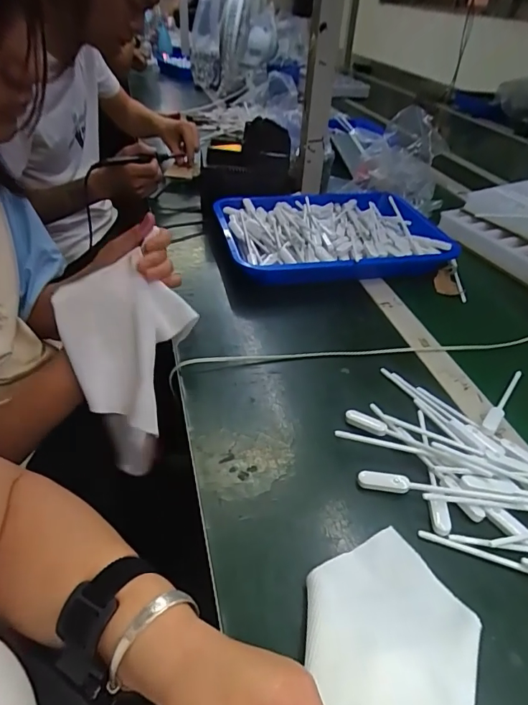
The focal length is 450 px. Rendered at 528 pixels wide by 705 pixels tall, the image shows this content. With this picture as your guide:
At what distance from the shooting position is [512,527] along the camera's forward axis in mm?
385

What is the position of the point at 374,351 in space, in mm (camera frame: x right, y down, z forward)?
(139, -1, 569)

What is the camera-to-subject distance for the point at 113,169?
0.876 meters

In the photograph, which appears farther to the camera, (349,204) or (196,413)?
(349,204)

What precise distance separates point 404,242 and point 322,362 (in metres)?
0.311

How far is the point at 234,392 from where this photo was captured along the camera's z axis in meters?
0.497

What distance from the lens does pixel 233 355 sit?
54.2cm

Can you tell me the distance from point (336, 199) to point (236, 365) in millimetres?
489

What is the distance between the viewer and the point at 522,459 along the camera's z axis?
436 millimetres

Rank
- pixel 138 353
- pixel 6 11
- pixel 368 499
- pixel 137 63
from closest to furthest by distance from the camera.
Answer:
pixel 6 11, pixel 368 499, pixel 138 353, pixel 137 63

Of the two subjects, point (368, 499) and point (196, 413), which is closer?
point (368, 499)

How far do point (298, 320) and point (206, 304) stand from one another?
13.4cm

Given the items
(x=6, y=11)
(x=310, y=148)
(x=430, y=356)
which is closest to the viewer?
(x=6, y=11)

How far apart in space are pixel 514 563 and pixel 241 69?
1.862 meters

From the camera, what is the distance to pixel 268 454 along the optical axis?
0.437 m

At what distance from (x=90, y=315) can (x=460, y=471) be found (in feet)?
1.285

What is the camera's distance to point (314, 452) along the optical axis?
0.442 m

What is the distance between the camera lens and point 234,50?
153.9 centimetres

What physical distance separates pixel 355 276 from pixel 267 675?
0.564 metres

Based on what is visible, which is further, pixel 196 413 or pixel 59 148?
pixel 59 148

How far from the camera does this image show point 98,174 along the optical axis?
89.2 cm

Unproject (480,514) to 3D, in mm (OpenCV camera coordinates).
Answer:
(186, 139, 389)

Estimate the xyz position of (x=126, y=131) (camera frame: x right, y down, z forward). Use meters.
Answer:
(-0.399, -0.643, 1.313)
